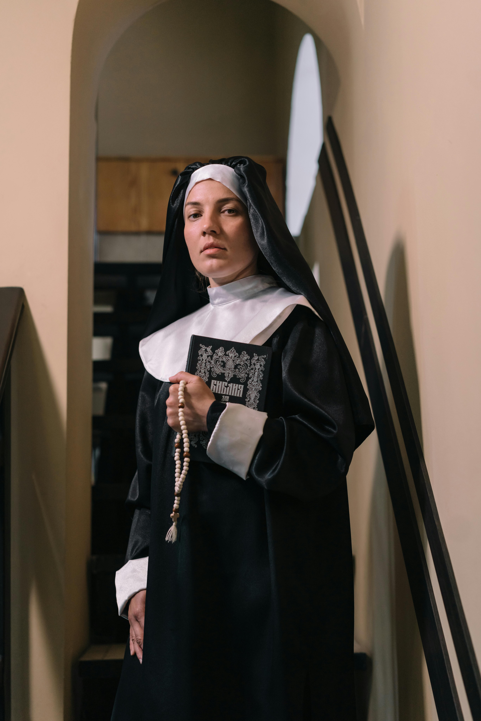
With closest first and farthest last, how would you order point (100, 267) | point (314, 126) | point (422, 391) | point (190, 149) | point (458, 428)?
1. point (458, 428)
2. point (422, 391)
3. point (100, 267)
4. point (314, 126)
5. point (190, 149)

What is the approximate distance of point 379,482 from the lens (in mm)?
1876

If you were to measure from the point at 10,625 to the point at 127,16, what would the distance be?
202cm

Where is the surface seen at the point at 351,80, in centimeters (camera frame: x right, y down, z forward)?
(41, -103, 221)

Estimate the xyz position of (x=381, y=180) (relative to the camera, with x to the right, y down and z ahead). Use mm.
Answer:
(420, -534, 1795)

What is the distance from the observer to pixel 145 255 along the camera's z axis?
540 cm

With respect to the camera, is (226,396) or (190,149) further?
(190,149)

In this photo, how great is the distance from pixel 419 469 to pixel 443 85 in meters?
0.83

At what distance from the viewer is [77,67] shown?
6.26 feet

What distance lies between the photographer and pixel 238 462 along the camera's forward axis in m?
1.20

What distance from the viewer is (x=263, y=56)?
225 inches

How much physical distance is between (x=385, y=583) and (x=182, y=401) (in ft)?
3.17

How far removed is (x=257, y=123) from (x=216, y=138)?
42 cm

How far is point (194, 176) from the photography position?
1.46 meters

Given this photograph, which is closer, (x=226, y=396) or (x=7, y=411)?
(x=226, y=396)

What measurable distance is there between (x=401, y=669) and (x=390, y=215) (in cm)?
122

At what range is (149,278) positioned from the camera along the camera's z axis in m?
3.59

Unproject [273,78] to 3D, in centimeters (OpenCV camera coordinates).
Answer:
(31, -267, 572)

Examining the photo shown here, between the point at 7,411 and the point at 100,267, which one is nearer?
the point at 7,411

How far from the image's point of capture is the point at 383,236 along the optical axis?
1787 millimetres

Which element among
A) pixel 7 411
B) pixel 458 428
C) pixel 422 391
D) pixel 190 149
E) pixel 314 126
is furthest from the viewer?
pixel 190 149

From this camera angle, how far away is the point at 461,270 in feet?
3.73

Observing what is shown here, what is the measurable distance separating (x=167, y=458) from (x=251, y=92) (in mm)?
5130
